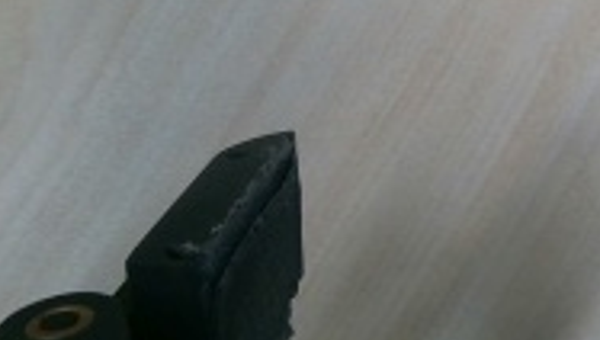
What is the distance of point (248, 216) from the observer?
3.24 inches

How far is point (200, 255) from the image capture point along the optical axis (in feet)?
0.238

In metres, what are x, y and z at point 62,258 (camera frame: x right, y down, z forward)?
(-0.043, 0.016, 0.141)

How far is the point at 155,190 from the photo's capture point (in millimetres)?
139

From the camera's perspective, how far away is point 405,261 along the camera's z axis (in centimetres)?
13.1

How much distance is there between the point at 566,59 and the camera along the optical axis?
5.09 inches

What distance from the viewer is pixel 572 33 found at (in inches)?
5.09

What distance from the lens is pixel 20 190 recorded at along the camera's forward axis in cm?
14.3

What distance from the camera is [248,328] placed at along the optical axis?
0.081 meters

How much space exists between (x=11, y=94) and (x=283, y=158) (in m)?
0.073

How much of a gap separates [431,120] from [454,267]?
29mm

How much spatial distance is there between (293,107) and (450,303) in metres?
0.048

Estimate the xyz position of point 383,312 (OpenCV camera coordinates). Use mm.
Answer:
(16, 27, 131)

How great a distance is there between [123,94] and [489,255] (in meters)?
0.076

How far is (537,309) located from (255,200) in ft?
0.226

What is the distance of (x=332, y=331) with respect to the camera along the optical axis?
0.433 ft

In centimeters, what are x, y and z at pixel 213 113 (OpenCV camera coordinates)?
(-1.6, -1.1, 13.9)

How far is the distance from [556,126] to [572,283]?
30mm
